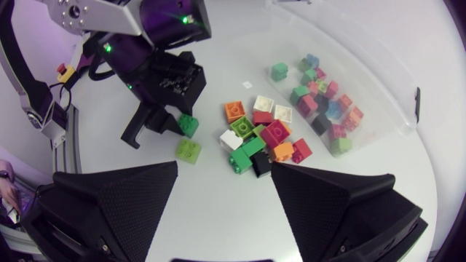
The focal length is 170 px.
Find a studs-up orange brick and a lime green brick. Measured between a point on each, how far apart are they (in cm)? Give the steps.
Studs-up orange brick: at (234, 108), depth ~ 29.2 cm
Lime green brick: at (188, 151), depth ~ 25.5 cm
Gap across the image ~ 10.3 cm
Depth gap = 29.2 - 25.5 = 3.7 cm
Total distance = sqrt(gap across the image**2 + depth gap**2) = sqrt(10.3**2 + 3.7**2) = 10.9 cm
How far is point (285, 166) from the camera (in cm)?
8.5
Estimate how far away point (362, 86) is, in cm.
14.3
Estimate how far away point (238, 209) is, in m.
0.227
